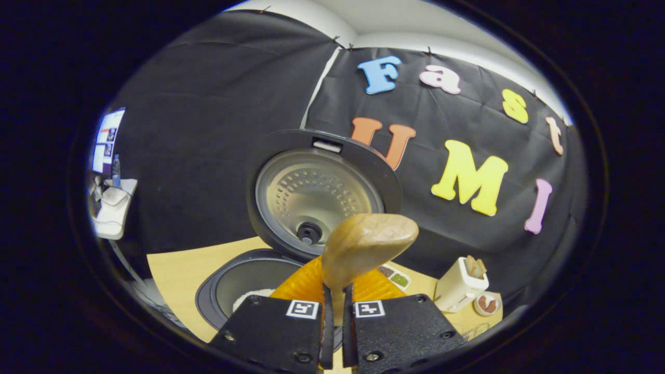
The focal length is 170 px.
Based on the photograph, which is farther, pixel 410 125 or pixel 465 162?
pixel 410 125

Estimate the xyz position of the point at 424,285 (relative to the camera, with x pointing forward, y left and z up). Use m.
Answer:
(0.481, -0.355, -0.426)

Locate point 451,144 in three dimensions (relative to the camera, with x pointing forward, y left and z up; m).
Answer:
(0.605, -0.541, 0.241)

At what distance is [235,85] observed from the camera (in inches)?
24.52

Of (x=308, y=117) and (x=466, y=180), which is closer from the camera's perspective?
(x=466, y=180)

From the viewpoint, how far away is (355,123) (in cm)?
81.8

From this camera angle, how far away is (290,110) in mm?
774

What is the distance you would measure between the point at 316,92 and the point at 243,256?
3.365 ft

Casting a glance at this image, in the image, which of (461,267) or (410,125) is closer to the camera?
(461,267)

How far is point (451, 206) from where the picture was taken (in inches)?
23.87

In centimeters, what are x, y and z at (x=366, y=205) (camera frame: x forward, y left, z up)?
(20.2, -4.0, -2.2)

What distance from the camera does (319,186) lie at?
8.29 inches

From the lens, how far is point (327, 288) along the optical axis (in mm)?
91

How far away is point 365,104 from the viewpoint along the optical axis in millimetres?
785

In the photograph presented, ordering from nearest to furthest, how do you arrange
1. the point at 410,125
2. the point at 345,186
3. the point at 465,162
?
1. the point at 345,186
2. the point at 465,162
3. the point at 410,125

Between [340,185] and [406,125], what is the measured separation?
706 millimetres

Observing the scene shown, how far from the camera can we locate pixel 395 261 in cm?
70.3

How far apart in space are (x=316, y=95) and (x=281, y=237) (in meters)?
0.954

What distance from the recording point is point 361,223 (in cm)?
7.8

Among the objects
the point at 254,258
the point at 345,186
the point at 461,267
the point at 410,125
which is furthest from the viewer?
the point at 410,125

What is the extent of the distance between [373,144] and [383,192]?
26.53 inches

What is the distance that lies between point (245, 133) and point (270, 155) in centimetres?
85.0

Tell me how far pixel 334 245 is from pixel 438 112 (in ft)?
2.892
